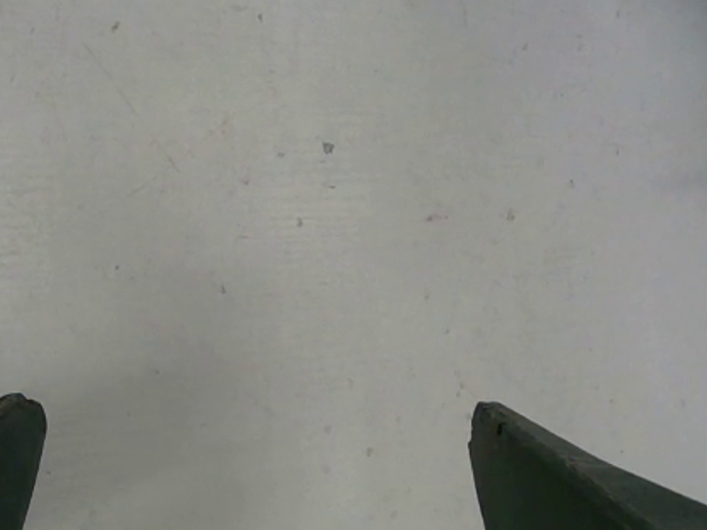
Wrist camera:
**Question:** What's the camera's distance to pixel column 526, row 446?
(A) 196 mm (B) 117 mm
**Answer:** (B)

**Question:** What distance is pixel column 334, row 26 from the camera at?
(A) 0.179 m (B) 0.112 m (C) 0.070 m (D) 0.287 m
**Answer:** (D)

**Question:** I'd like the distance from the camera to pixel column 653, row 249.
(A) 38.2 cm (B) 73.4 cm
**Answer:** (A)

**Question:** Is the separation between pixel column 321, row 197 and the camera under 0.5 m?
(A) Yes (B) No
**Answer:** (A)

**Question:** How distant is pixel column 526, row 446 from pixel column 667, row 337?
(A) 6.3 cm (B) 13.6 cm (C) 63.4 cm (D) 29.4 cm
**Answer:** (D)

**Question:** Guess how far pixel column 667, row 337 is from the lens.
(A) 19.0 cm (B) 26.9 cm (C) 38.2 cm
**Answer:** (C)

